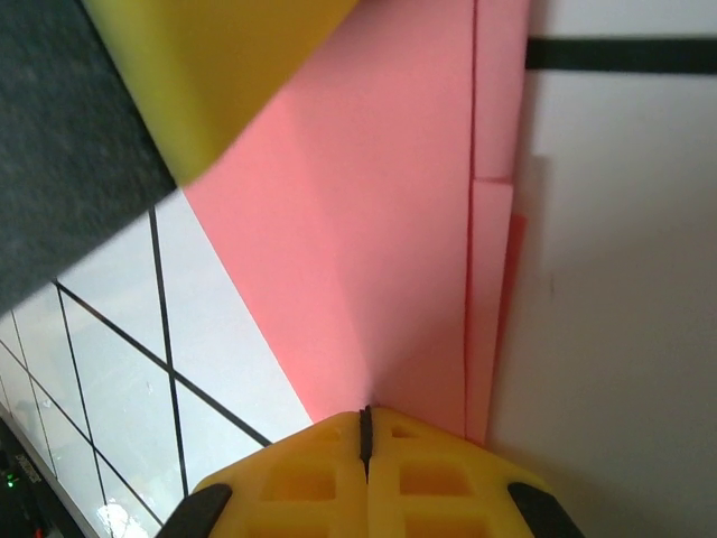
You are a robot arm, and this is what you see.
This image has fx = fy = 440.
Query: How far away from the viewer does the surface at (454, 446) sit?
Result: It's about 0.07 meters away.
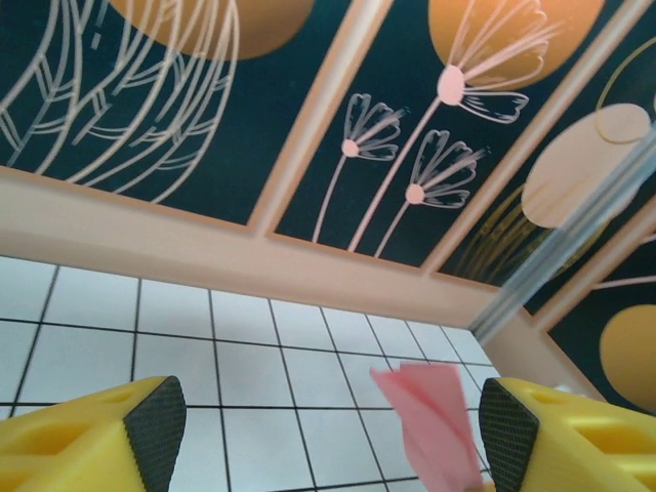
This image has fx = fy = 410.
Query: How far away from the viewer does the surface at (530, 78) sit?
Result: It's about 0.58 meters away.
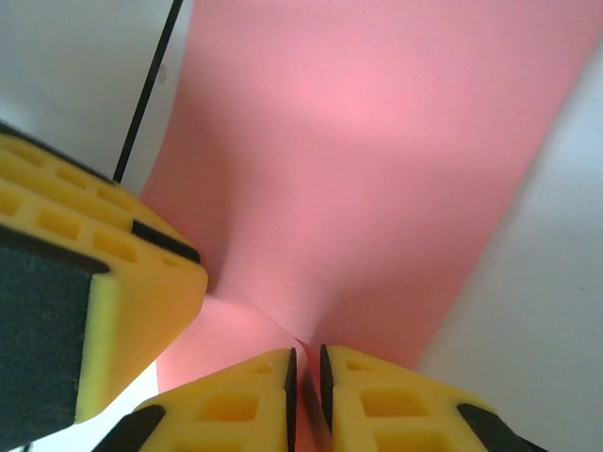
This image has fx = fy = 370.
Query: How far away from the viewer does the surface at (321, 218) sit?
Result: It's about 0.10 meters away.
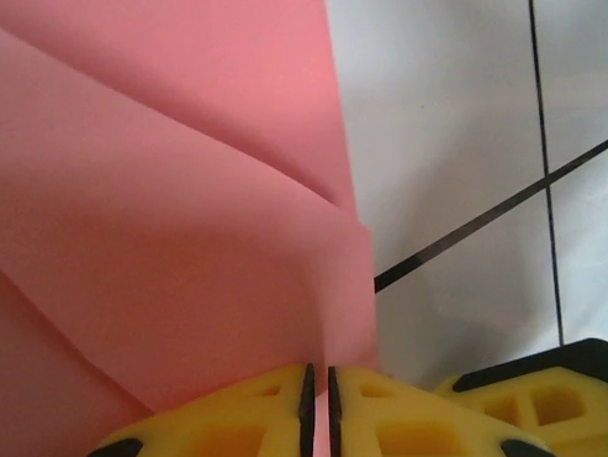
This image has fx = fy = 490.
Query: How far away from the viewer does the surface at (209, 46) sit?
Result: It's about 0.09 meters away.
